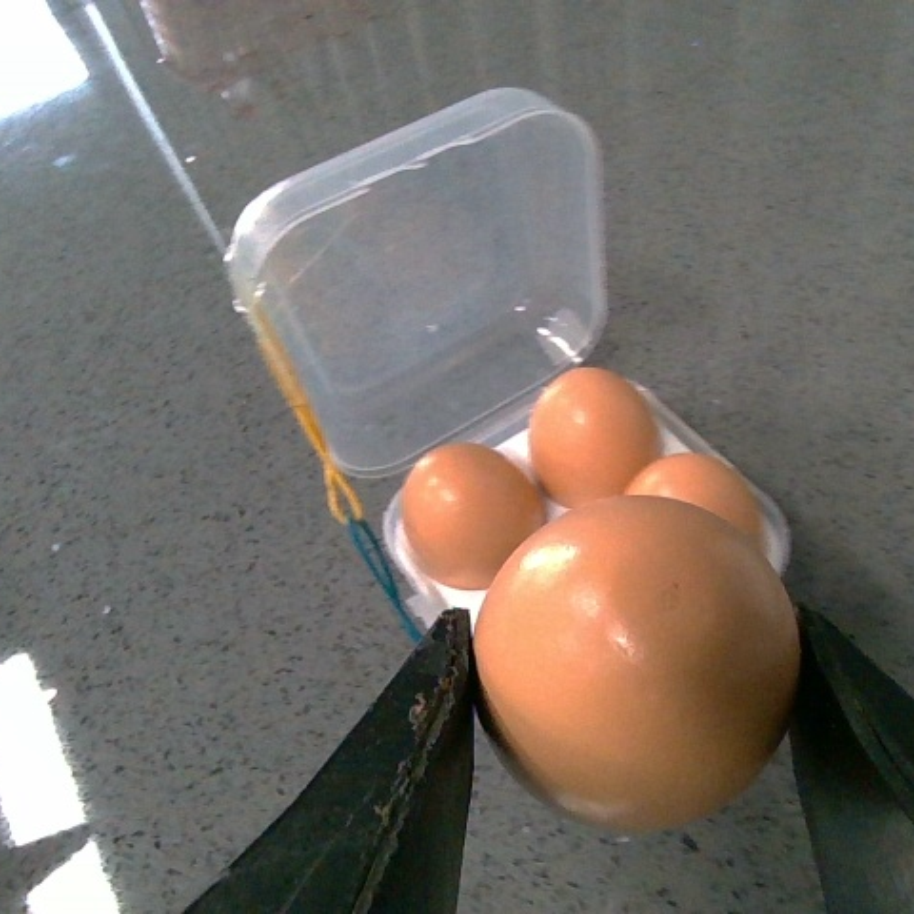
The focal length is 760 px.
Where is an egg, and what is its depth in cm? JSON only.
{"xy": [636, 638], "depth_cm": 8.2}
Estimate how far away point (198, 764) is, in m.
0.237
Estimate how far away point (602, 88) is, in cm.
50.6
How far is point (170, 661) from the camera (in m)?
0.262
